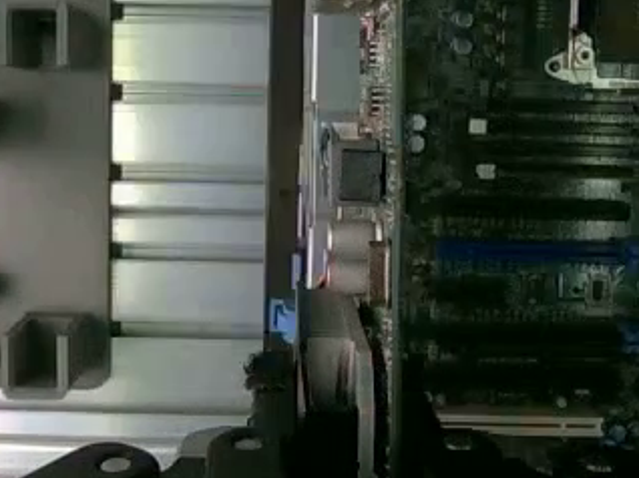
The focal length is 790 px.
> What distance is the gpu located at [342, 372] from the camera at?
0.131 m.
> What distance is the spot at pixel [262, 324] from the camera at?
0.404 m.
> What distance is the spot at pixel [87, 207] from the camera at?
0.389 m.
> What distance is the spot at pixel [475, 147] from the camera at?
0.373 m.
